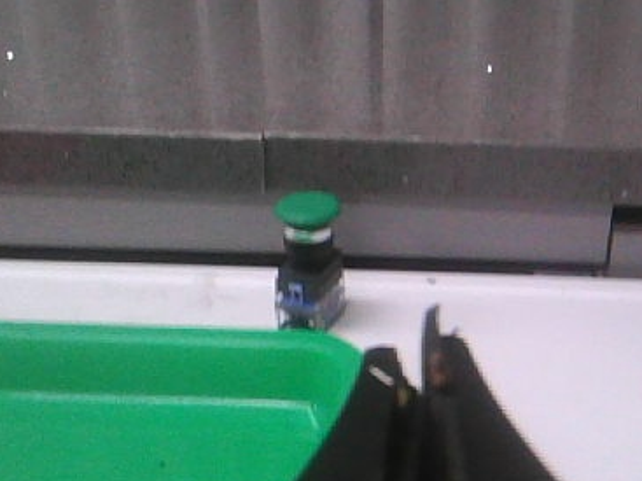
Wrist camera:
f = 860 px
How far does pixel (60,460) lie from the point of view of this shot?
42.1 centimetres.
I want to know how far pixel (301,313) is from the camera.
50.5 centimetres.
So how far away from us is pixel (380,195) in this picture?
54.4 centimetres.
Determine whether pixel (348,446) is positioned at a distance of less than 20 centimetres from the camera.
Yes.
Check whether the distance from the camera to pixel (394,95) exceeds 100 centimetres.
No.
